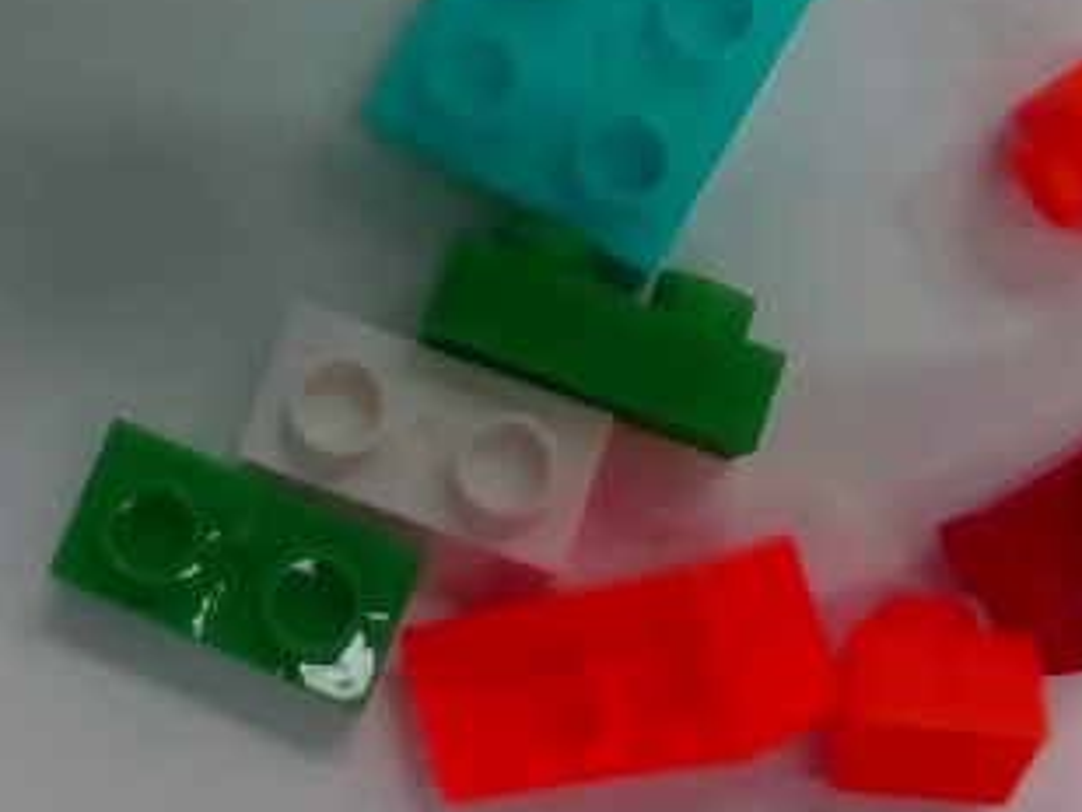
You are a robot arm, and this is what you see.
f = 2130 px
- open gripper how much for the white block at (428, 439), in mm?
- 15 mm
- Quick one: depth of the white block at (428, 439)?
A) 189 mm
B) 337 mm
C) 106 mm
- A
